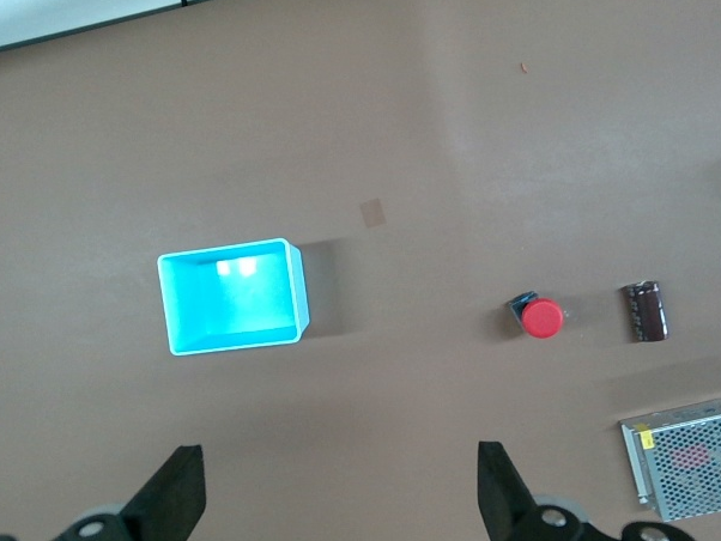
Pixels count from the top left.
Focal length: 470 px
By my estimate, point <19, 259> is 0.597m from the camera.
Measured from the camera, the closer of point <40, 481> and point <642, 159> is point <642, 159>.
Measured in 3D, the distance from point <19, 259> to point <40, 481> is 0.289m.
The distance from the camera to point <340, 376> is 0.547m.
The distance from point <642, 159> to point <317, 334> is 0.411m.
The distance from the camera to point <323, 61> comes out to 0.538m.
By my estimate, point <317, 334> is 0.549m from the camera.
